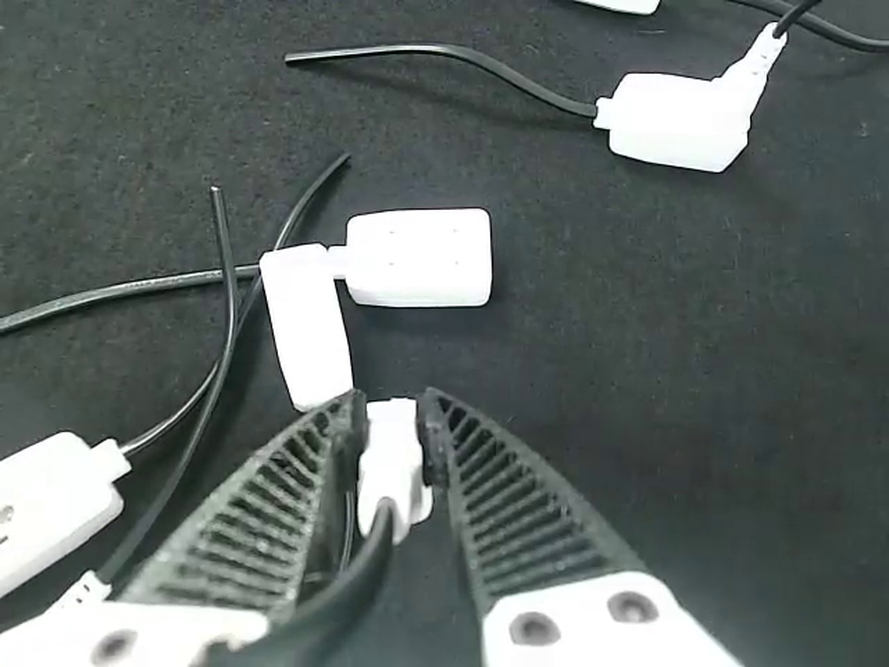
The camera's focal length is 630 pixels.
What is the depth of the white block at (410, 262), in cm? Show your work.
True size ≈ 3.3 cm
Endpoints: (410, 210), (410, 307)
Apparent size = 307 − 210 = 97 px
Depth = focal length × true size / apparent size = 630 × 3.3 / 97 = 21.4 cm
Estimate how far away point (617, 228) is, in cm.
24.2
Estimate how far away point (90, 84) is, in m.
0.24
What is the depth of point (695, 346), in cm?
22.9
